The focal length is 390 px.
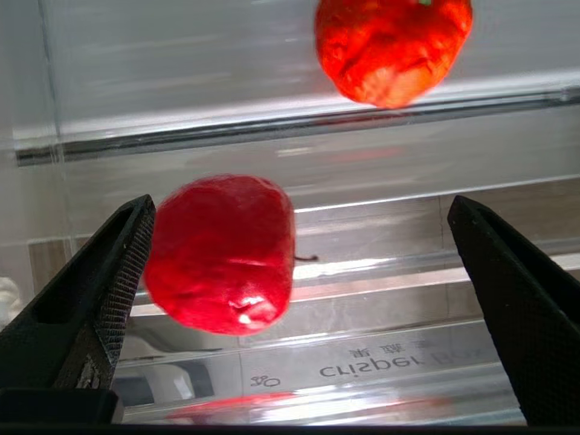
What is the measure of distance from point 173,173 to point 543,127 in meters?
0.293

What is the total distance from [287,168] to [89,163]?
0.154m

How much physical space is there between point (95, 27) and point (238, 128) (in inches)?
4.55

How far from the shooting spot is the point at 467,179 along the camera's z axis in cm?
31.4

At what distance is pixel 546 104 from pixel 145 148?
1.039 ft

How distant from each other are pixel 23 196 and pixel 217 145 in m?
0.154

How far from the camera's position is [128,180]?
0.972ft

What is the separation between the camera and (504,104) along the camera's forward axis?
0.310 meters

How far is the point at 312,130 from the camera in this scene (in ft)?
1.003

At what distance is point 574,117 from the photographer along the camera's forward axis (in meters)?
0.314

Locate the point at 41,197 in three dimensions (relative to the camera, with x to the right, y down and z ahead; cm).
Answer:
(-19.2, -1.5, 28.9)

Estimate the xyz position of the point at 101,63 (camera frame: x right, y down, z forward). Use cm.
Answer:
(-11.8, -9.6, 23.6)

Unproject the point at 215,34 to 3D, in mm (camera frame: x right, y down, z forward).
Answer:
(-46, -112, 237)

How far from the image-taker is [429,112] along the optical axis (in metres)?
0.314

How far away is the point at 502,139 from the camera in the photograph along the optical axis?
1.026ft

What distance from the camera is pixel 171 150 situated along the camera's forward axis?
0.300 meters

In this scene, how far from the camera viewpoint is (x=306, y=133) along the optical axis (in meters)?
0.305
